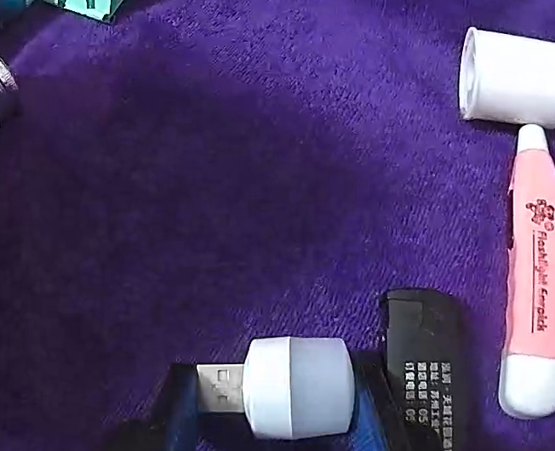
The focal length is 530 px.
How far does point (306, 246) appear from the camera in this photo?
0.474ft

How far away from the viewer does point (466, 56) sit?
15.7 cm

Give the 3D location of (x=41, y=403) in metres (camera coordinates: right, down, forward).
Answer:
(-0.064, 0.048, 0.126)

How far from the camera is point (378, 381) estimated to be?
10.7cm

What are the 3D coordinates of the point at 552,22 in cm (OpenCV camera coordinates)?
(9.1, -6.9, 14.9)

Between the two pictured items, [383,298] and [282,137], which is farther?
[282,137]

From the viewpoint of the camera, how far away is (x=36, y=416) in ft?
0.408

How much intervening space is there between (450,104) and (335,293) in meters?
0.078

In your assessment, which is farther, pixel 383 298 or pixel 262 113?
pixel 262 113

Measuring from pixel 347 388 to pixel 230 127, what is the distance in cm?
9.3

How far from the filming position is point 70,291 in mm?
141

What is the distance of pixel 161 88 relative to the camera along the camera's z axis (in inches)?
6.86

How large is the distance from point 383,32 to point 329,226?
0.081 m

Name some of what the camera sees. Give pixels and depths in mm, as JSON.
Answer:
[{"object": "pink flashlight earpick pen", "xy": [535, 273], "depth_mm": 125}, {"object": "small white USB plug light", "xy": [295, 388], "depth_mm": 104}]

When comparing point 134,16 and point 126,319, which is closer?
point 126,319

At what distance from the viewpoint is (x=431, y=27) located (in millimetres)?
172

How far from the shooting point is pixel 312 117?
165 mm

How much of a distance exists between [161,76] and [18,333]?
9.9 cm
